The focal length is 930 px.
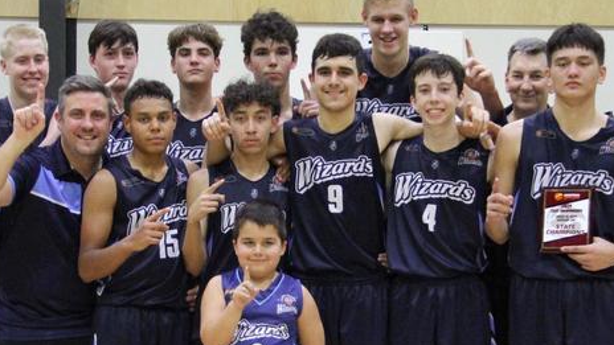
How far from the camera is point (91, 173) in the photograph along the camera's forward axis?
153 inches

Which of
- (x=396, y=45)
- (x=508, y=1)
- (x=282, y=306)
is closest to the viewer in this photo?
(x=282, y=306)

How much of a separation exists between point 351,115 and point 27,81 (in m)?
1.55

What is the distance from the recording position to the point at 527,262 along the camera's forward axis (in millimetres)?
3774

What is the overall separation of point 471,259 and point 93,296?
1.58 meters

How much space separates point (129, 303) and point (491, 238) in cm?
154

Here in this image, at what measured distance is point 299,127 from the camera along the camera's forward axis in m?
4.00

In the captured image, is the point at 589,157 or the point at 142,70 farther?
the point at 142,70

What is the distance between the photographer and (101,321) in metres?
3.75

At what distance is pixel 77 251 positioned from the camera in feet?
12.5

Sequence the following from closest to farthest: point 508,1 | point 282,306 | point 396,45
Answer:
point 282,306 → point 396,45 → point 508,1

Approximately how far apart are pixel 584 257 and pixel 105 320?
1.94 metres

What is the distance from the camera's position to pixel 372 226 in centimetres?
391

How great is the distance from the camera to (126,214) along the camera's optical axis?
12.5ft

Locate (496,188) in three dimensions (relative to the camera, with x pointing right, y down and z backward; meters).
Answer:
(0.77, 0.06, -3.77)

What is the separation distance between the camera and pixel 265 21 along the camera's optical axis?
4483 millimetres

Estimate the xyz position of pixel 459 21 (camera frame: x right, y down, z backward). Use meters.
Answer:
(1.40, -1.38, -8.45)

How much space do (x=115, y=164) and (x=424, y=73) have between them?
4.43ft

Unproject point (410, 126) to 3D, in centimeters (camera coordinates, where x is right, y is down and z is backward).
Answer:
(45, -20, -399)

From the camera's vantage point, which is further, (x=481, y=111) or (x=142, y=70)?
(x=142, y=70)

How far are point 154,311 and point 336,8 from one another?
5171 mm

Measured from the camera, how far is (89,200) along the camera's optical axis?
3776mm
